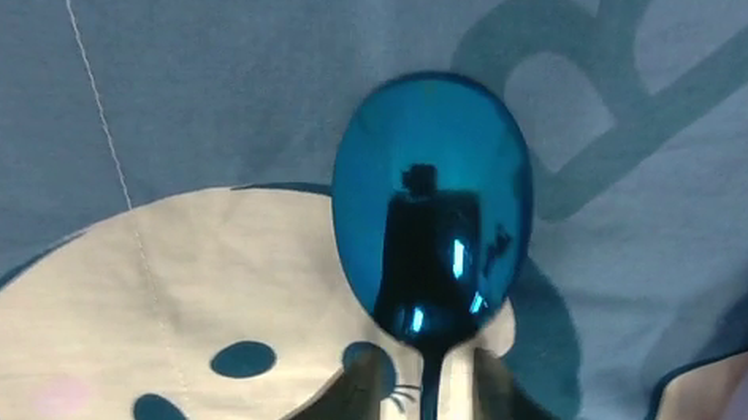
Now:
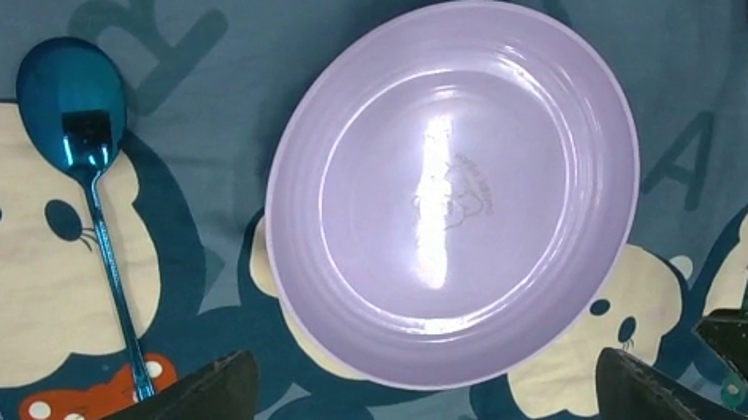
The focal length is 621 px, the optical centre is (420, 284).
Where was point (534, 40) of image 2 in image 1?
out of view
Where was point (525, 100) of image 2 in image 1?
out of view
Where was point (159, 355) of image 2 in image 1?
out of view
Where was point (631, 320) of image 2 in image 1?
out of view
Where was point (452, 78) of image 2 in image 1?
out of view
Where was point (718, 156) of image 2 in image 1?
out of view
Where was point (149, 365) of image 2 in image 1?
out of view
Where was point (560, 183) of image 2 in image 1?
out of view
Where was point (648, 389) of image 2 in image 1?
on the gripper
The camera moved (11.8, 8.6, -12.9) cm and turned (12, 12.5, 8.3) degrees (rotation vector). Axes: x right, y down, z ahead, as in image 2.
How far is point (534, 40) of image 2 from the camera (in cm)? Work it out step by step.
Match in image 1: out of view, so can't triangulate
Estimated depth ≈ 29.0 cm
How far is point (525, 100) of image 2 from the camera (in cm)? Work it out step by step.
Match in image 1: out of view, so can't triangulate
Estimated depth ≈ 31.4 cm
